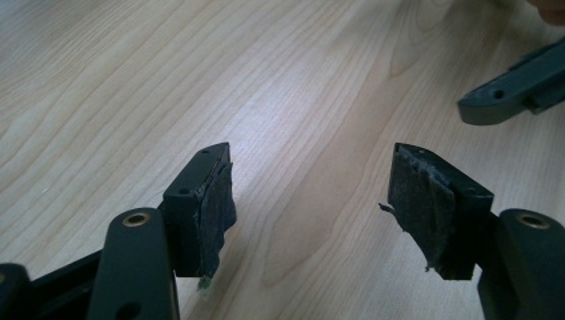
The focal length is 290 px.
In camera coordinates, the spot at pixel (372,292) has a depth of 12cm.
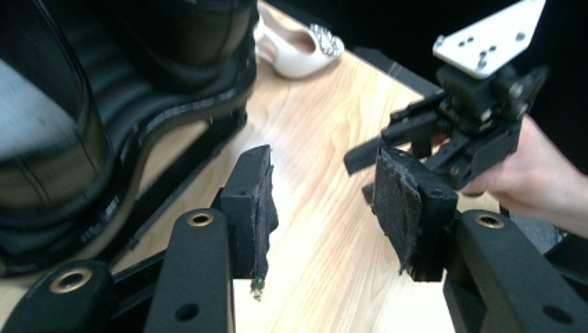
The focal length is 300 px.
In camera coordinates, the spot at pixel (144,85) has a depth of 25cm.
